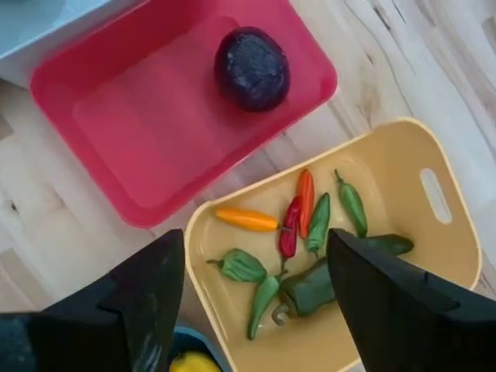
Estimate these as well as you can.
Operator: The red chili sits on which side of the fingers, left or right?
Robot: right
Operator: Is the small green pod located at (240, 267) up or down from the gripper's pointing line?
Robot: down
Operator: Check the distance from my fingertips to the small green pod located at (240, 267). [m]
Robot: 0.179
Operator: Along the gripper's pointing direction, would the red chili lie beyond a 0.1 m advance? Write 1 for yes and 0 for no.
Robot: 1
